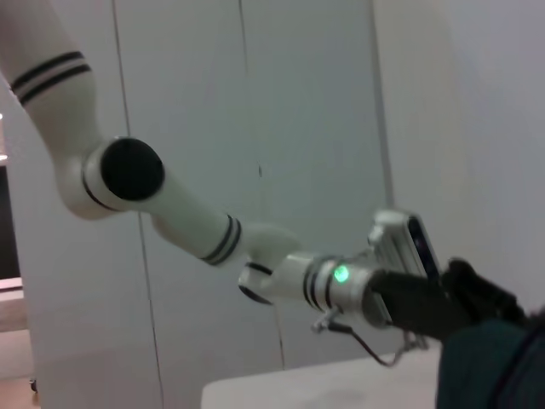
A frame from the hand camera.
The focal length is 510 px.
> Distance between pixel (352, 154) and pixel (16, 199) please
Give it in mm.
My estimate is 971 mm.
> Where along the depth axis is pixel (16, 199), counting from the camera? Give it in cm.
149.1 cm or so.
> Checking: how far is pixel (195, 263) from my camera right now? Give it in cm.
150.5 cm.
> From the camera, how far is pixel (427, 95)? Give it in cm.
Roughly 114.3 cm from the viewpoint.
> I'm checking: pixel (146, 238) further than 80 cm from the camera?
yep
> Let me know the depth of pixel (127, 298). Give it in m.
Approximately 1.508 m.
